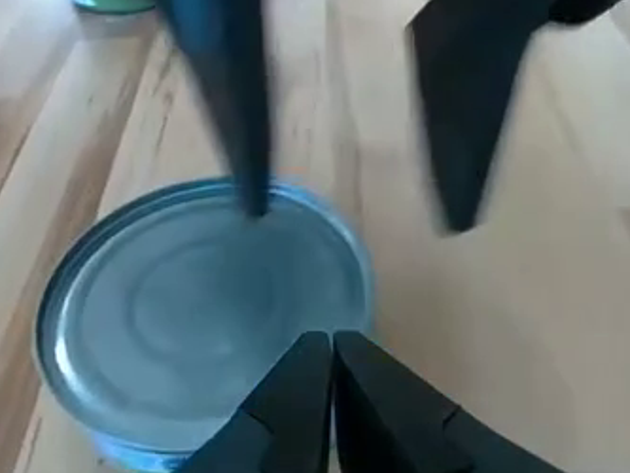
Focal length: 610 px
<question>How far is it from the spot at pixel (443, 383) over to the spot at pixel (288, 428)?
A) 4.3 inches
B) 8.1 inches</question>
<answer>A) 4.3 inches</answer>
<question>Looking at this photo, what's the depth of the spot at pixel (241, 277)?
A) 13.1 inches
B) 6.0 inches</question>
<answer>B) 6.0 inches</answer>
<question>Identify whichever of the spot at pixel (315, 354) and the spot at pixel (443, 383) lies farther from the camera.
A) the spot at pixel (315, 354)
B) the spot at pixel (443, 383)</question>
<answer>B) the spot at pixel (443, 383)</answer>
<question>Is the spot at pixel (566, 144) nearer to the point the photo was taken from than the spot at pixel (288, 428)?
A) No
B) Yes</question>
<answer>A) No</answer>
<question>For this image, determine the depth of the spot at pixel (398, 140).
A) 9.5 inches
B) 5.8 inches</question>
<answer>A) 9.5 inches</answer>
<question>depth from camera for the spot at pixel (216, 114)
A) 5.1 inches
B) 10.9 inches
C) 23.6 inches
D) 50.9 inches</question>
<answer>A) 5.1 inches</answer>
